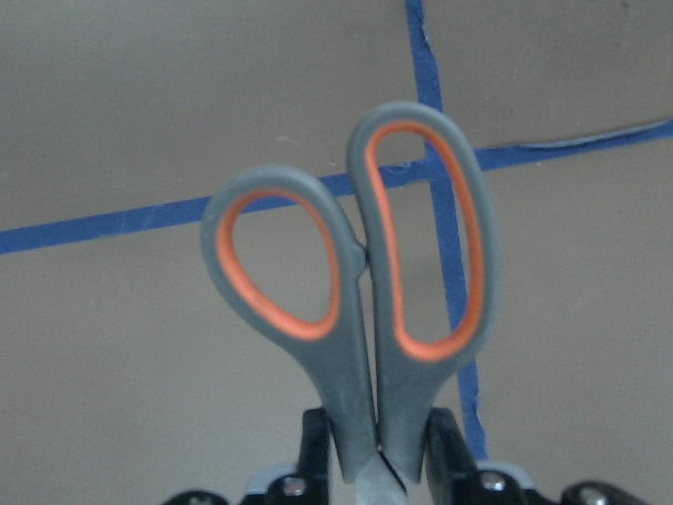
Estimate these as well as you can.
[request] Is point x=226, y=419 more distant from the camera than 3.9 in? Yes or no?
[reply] Yes
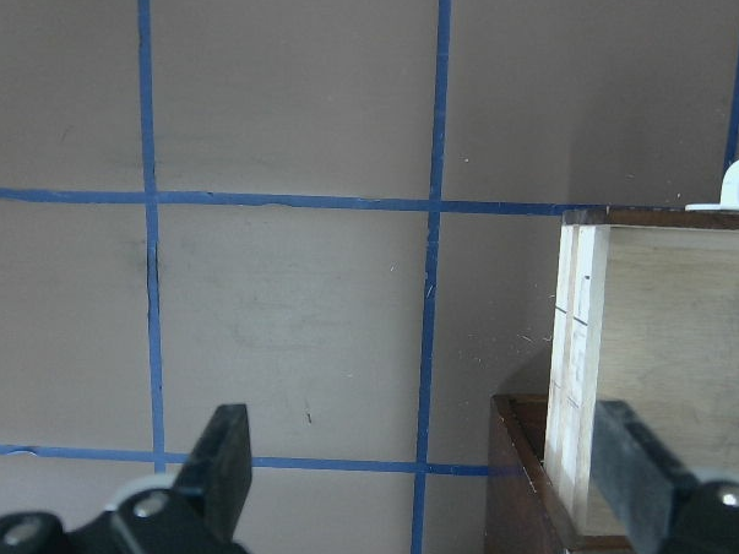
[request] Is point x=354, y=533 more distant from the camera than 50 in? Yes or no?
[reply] No
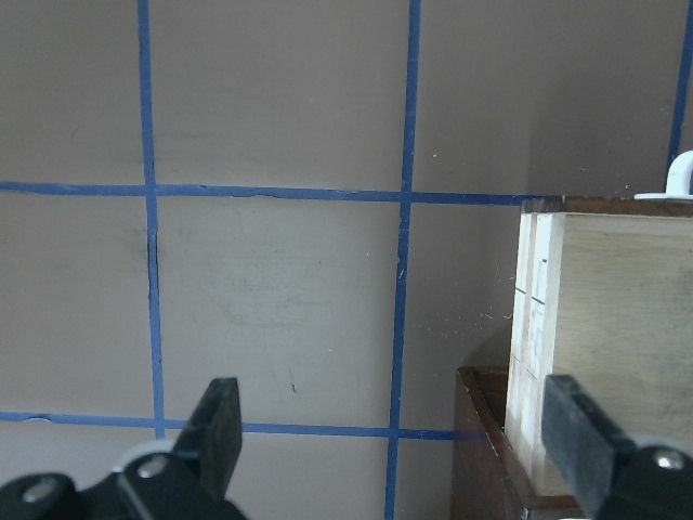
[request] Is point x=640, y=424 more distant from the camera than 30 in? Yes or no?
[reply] No
